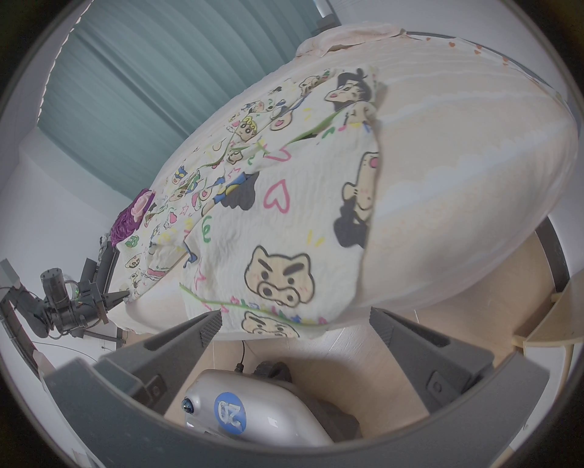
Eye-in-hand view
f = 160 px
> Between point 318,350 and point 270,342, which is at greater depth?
Looks like point 270,342.
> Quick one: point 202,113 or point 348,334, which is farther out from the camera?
Point 202,113, I'd say.
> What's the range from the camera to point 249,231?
Estimated at 10.9 cm.
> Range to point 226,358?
I'd estimate 52.7 cm.
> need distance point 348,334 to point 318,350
I get 10.6 cm.
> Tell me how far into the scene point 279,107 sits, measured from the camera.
Roughly 21.6 cm.
